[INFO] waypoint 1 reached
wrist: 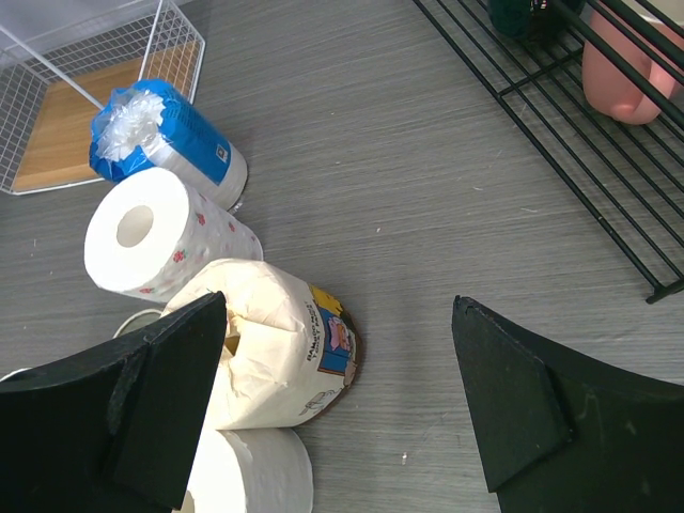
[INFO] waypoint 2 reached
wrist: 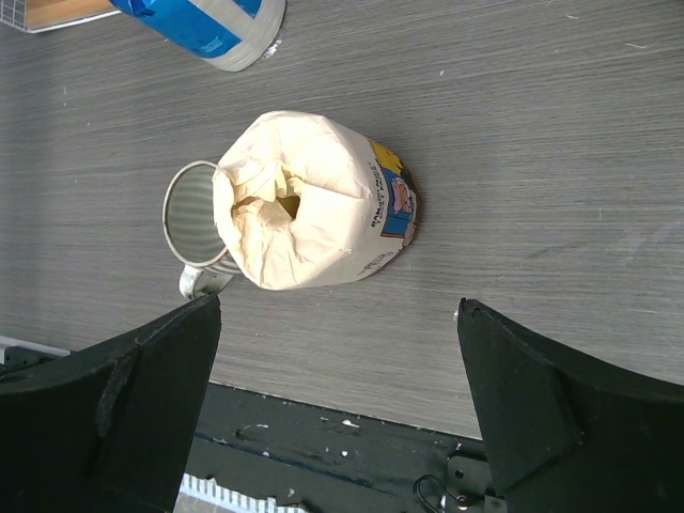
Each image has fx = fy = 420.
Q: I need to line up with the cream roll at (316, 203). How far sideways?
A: 0.6 inches left
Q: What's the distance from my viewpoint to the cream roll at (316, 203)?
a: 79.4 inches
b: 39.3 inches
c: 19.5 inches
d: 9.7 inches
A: d
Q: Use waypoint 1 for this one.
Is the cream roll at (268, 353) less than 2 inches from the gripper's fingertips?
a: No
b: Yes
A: a
